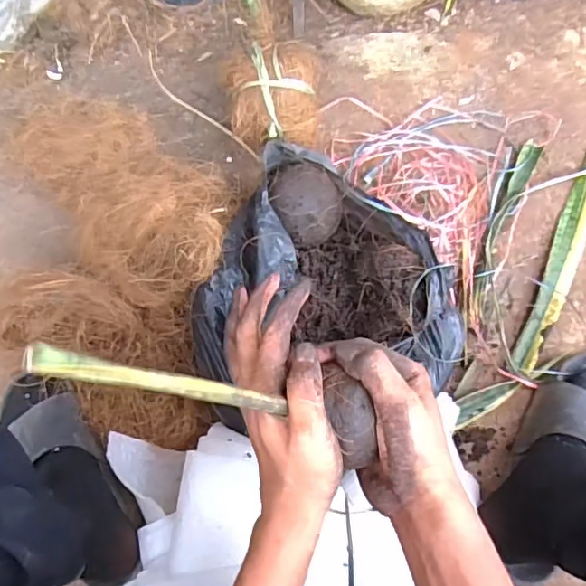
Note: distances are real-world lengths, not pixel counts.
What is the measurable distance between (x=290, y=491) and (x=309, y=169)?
38.1 centimetres

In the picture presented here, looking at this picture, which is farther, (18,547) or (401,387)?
(18,547)

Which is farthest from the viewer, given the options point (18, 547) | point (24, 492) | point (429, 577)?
point (24, 492)

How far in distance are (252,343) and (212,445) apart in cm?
20.9

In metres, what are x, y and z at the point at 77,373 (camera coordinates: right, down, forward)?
(-0.096, 0.036, 0.235)

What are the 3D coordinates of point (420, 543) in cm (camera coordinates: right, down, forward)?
(7.5, 14.8, 31.3)

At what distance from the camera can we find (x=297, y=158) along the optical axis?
61.8 centimetres

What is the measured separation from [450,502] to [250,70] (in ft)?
1.690

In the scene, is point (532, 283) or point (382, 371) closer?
point (382, 371)

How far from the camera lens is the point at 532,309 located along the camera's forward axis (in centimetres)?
64.5

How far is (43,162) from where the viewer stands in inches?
26.71

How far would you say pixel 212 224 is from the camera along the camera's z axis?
1.662 ft

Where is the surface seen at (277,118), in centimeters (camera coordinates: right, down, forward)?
(-2.0, -19.9, 65.0)

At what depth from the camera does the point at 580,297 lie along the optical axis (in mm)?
656

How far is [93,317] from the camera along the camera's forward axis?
21.60 inches

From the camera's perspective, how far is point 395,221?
56.7 centimetres

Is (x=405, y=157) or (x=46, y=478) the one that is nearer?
(x=46, y=478)

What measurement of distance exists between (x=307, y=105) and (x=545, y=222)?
322 millimetres

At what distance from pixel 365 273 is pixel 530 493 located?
25.4cm

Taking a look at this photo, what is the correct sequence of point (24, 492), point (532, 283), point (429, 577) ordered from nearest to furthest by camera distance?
point (429, 577) < point (24, 492) < point (532, 283)

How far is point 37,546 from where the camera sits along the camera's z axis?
38.3cm

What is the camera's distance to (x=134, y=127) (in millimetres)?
681

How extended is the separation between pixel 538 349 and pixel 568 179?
228 millimetres
